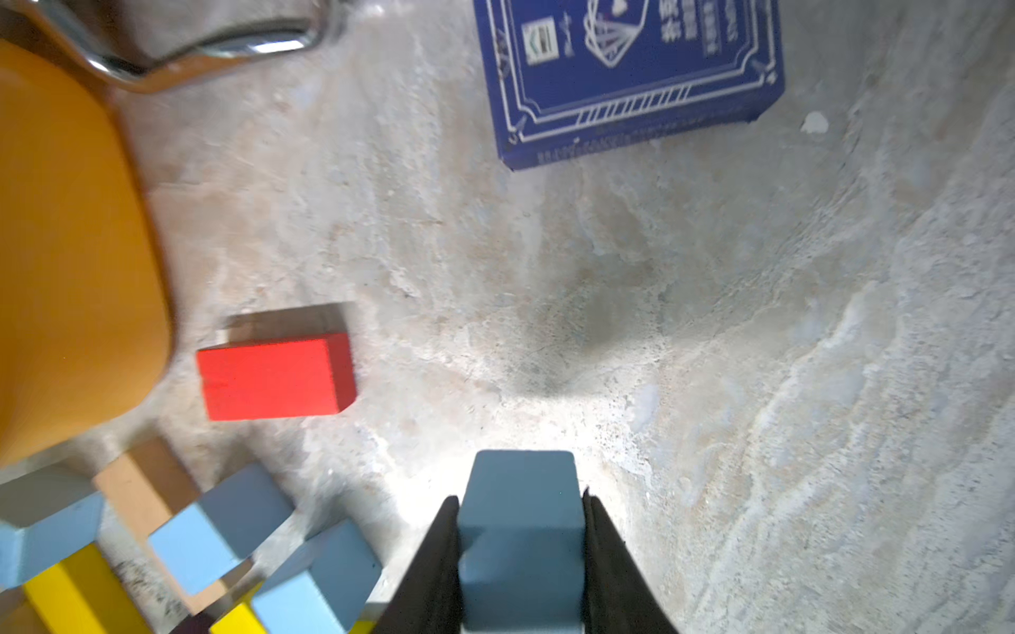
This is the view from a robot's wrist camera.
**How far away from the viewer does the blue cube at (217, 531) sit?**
Roughly 139 millimetres.

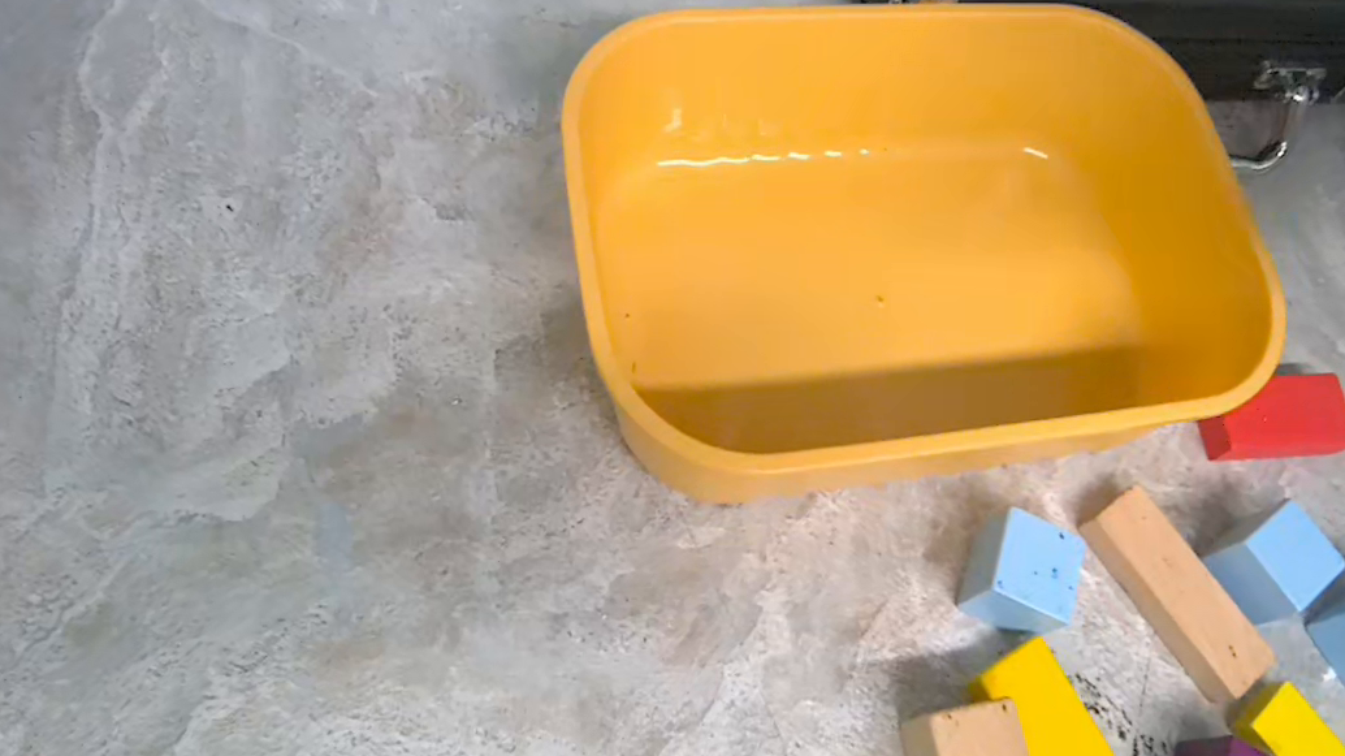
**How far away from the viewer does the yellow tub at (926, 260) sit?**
Roughly 365 millimetres.

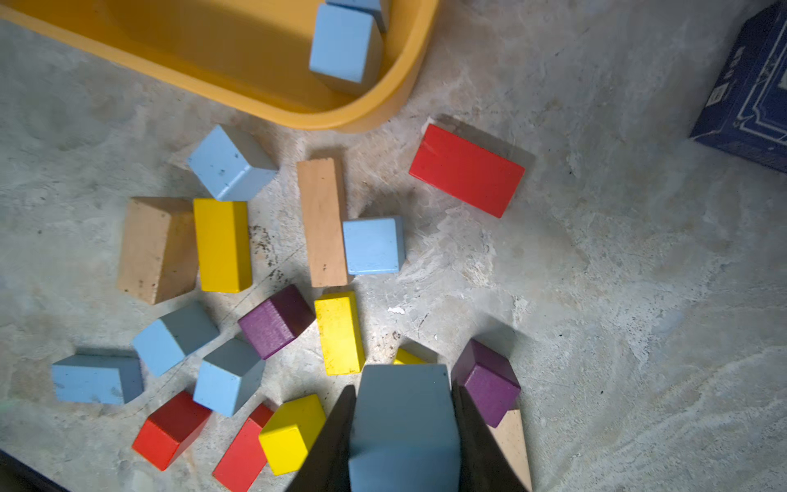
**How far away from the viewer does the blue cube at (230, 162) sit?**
Roughly 158 millimetres.

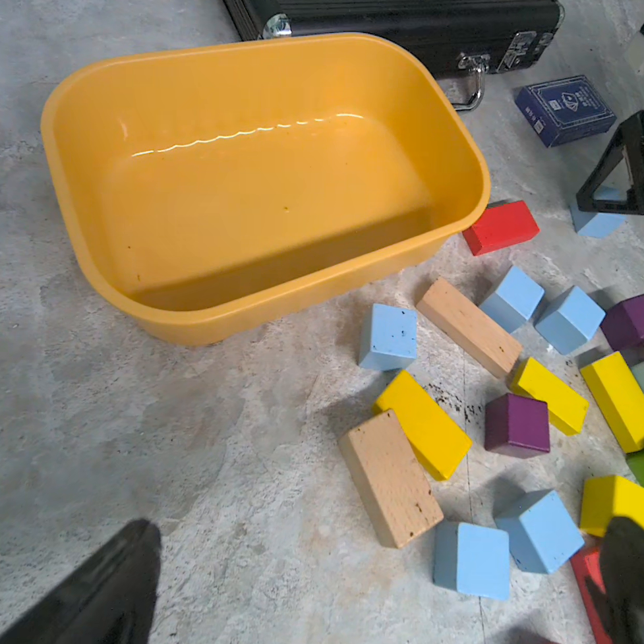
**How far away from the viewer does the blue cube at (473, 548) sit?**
Roughly 229 millimetres.

